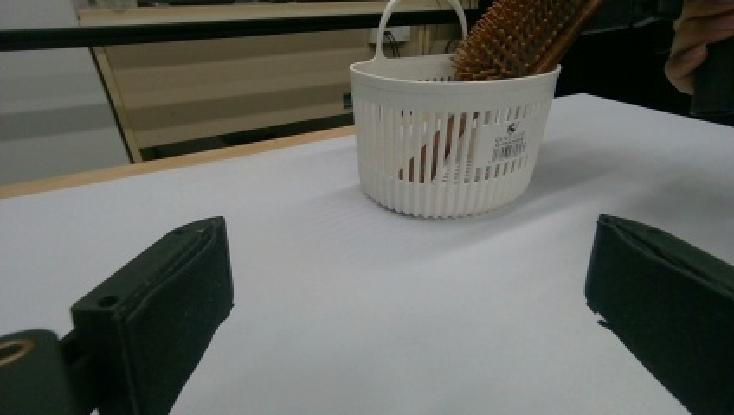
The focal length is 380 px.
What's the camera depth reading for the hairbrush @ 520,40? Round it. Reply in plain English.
Somewhere near 0.29 meters.
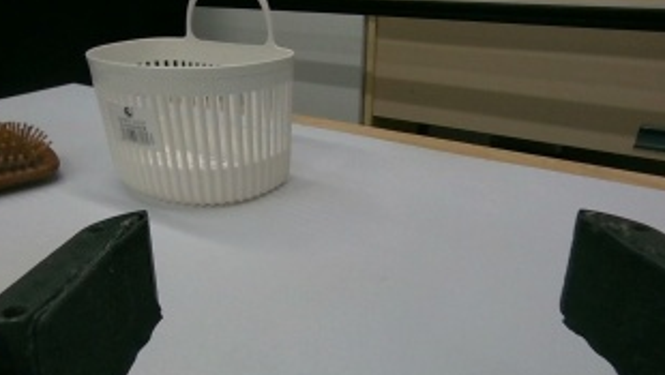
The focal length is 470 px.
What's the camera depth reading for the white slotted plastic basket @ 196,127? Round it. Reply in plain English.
Somewhere near 0.31 meters.
